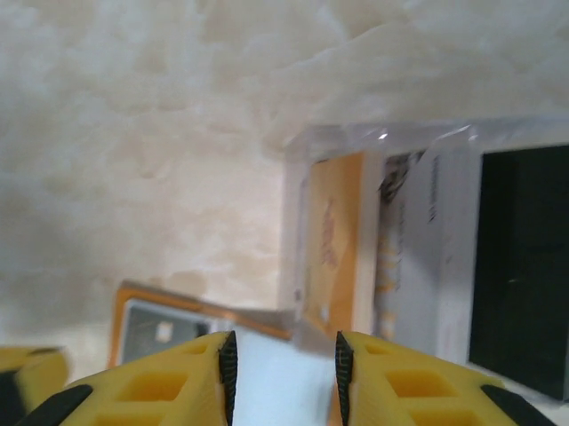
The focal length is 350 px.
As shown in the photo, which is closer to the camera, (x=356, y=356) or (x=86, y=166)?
(x=356, y=356)

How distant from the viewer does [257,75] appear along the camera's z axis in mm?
208

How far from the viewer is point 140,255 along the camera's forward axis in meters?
0.226

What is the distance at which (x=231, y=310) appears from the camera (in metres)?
0.213

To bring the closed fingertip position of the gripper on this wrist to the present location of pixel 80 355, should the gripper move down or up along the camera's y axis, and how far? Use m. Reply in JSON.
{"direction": "down", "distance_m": 0.060}

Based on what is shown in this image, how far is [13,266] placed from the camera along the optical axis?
248 millimetres

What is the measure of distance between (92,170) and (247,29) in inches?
5.39

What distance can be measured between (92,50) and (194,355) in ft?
0.779

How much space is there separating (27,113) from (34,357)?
6.55 inches

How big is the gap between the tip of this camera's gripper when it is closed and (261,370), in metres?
0.115

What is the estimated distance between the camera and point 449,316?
0.454 feet

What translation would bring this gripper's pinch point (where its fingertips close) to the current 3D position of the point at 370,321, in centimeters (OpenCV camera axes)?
(3.6, 1.0, 5.7)

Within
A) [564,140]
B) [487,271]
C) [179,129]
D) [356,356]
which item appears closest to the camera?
[356,356]

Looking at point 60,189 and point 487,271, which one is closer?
point 487,271

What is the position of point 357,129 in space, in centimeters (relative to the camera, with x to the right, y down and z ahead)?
(4.1, -4.9, 19.6)

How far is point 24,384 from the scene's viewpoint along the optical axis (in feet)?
0.541

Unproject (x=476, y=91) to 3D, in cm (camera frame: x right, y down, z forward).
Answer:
(10.2, -6.6, 18.3)

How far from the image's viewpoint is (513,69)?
0.588ft

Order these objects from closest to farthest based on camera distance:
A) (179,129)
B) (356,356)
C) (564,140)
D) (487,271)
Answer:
(356,356) → (487,271) → (564,140) → (179,129)

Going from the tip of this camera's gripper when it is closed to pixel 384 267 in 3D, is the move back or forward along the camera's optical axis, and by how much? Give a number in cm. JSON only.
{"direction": "forward", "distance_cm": 5.6}

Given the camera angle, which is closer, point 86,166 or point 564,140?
point 564,140

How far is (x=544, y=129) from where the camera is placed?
0.580 ft

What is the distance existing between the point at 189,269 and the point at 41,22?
20.1 cm

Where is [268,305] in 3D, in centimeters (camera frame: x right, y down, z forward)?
(-0.9, 5.3, 20.9)

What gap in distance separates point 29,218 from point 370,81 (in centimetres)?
24.6

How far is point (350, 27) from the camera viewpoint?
19.6 centimetres

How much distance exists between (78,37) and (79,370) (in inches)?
8.94
